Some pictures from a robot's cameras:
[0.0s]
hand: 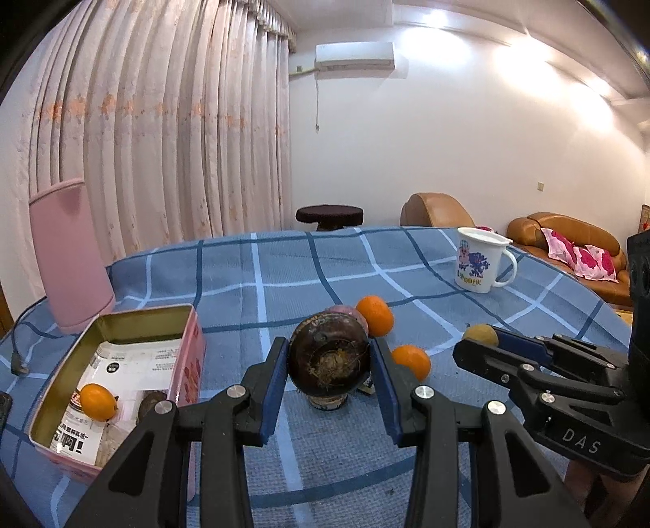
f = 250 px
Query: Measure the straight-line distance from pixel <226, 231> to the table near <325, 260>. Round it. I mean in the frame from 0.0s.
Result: It's about 1.4m.
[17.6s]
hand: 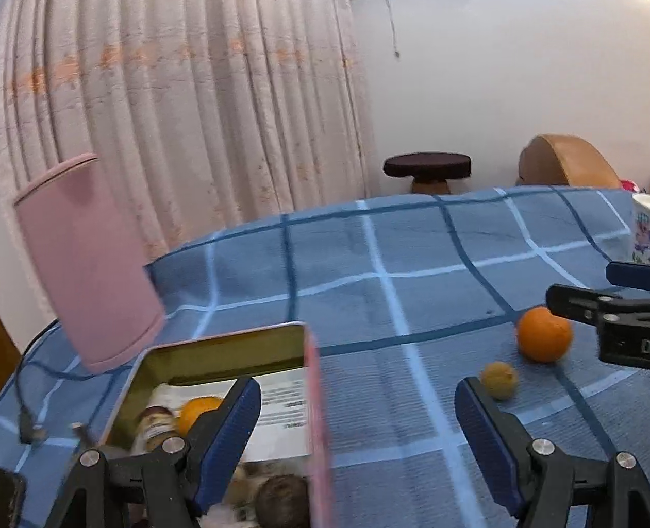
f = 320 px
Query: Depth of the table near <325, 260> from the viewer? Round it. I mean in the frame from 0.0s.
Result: Around 0.4m.
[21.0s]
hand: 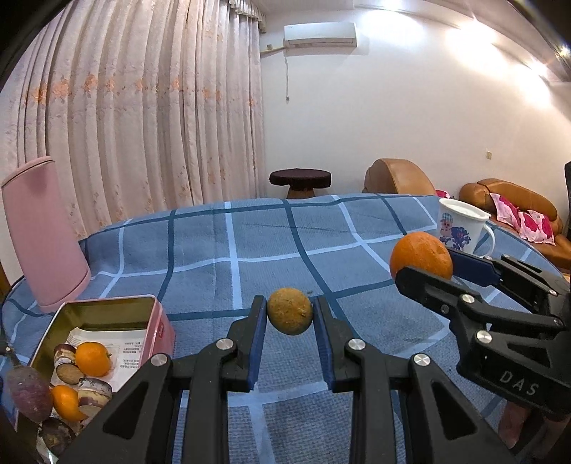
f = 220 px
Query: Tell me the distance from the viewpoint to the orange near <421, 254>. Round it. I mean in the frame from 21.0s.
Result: It's roughly 0.1m from the lens.
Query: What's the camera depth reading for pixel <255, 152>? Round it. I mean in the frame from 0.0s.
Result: I'd estimate 1.9m.
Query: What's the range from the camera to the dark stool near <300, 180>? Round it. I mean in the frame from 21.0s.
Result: 2.0m from the camera.
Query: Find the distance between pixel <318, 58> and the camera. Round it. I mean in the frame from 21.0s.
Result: I'd estimate 1.8m.
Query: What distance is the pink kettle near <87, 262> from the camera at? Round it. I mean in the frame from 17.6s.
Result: Estimated at 0.3m.
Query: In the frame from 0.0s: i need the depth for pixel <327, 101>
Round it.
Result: Close to 2.1m.
